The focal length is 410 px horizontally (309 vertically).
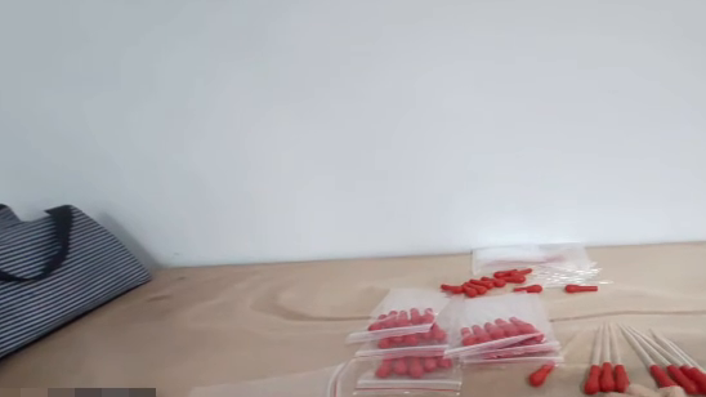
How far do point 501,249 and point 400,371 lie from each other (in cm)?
31.8

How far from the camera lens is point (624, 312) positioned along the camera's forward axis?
39.2 cm

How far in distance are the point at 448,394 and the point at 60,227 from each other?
1.874 feet

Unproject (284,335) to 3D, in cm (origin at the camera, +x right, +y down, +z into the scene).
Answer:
(-7.5, 20.9, 50.5)

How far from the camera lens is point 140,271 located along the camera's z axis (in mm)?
766

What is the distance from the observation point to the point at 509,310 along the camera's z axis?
431 millimetres

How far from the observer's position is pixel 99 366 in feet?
1.74

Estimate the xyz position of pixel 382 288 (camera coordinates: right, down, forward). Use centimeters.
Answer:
(3.7, 16.6, 57.8)

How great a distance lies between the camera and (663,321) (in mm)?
359

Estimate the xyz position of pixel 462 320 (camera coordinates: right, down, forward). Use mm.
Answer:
(113, 180, 429)

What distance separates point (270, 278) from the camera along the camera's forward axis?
2.330ft

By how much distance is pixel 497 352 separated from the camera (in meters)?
0.36

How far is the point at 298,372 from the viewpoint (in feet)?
1.41

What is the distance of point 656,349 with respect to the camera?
317 millimetres
